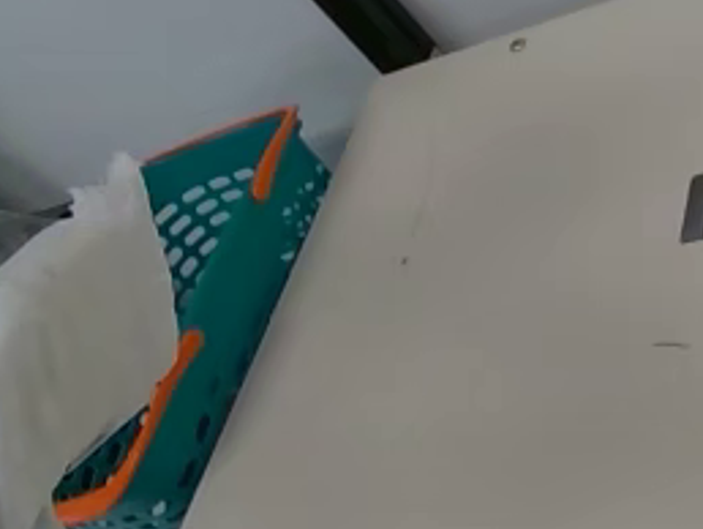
Input: In three-dimensional space, how far apart are the point at (254, 156) and the point at (173, 391), in centimeters? No need to be exact.
Output: The distance is about 30 cm.
Input: Quick one: depth of the point at (420, 200), in centimeters? No need to be exact.
Output: Close to 82 cm.
Input: From this vantage point, how far off is the point at (173, 391), in centimeters? No need to be exact.
Output: 79 cm, roughly.
Input: How far does the camera sit from the point at (434, 372), in centimeters? No need to be exact.
Output: It's 69 cm away.
